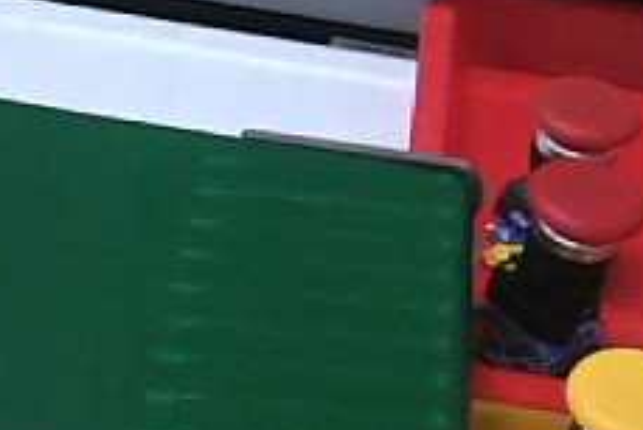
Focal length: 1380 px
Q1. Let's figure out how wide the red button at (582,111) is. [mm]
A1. 35

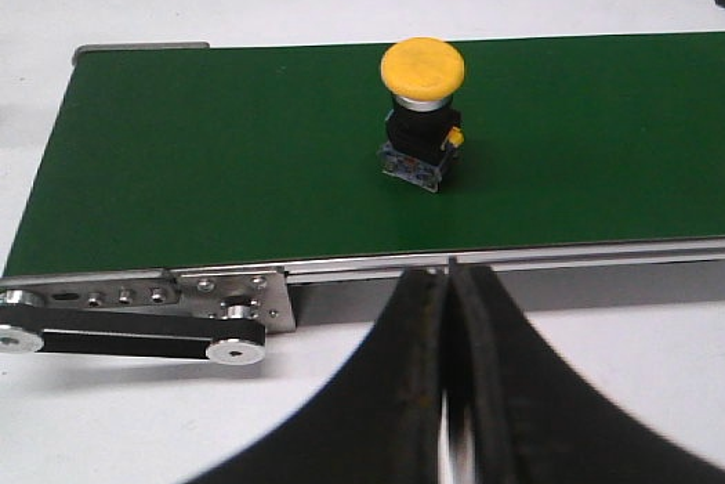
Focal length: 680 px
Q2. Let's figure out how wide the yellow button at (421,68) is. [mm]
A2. 37

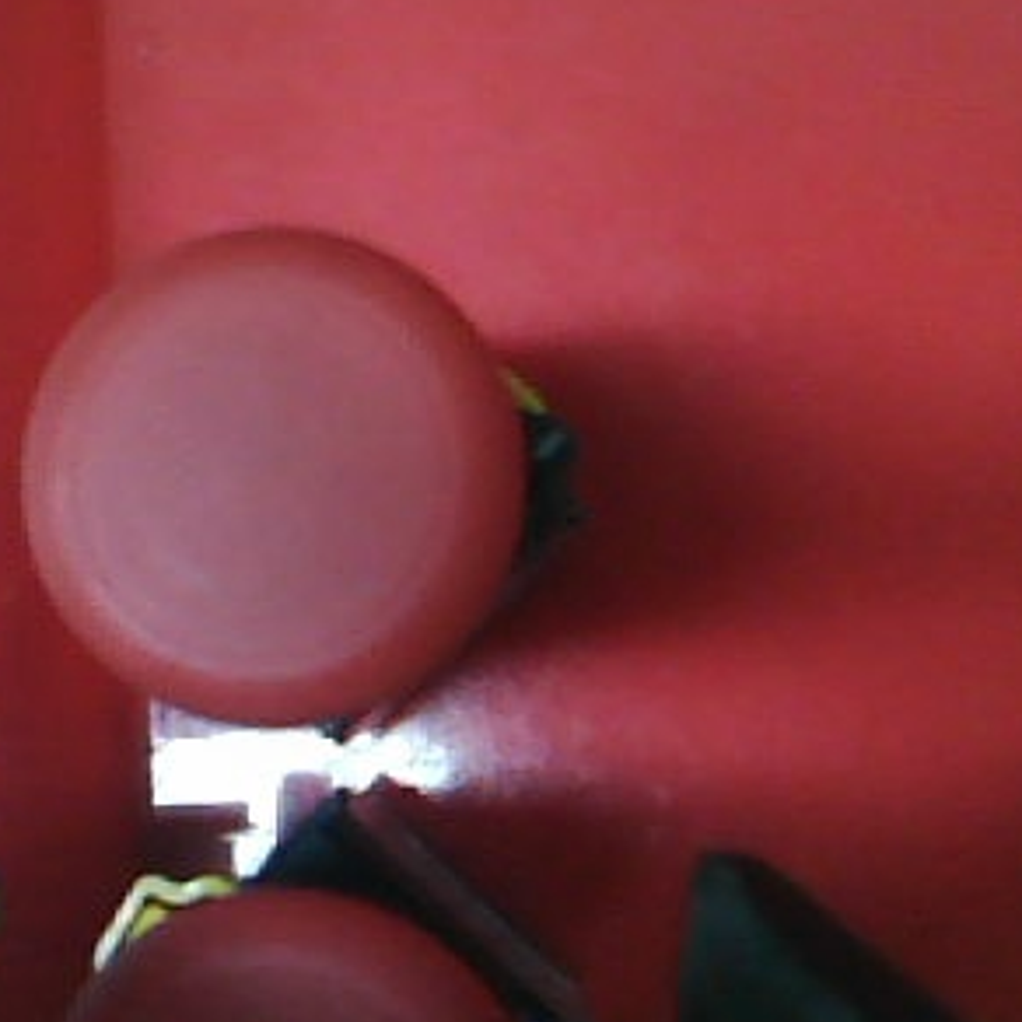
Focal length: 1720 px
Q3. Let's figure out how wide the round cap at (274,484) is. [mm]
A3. 39

